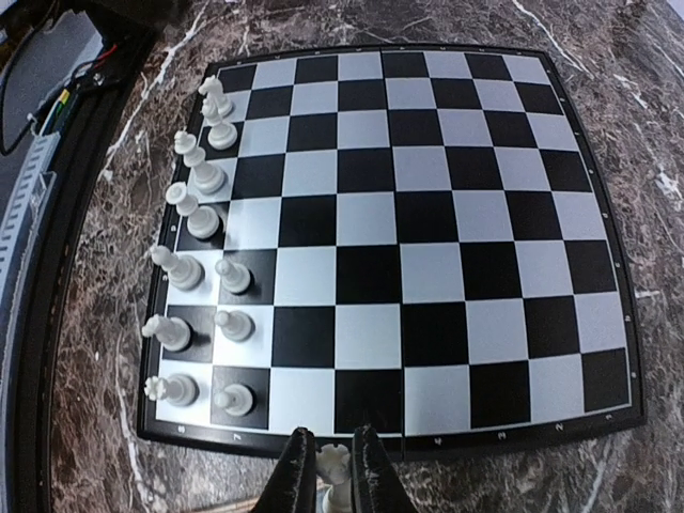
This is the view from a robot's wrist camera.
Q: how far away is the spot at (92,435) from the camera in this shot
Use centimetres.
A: 18.2 cm
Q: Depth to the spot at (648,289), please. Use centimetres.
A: 17.5 cm
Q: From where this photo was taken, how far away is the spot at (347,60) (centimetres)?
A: 24.5 cm
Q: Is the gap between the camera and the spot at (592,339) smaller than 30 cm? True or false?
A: True
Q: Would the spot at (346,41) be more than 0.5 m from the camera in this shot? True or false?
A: False
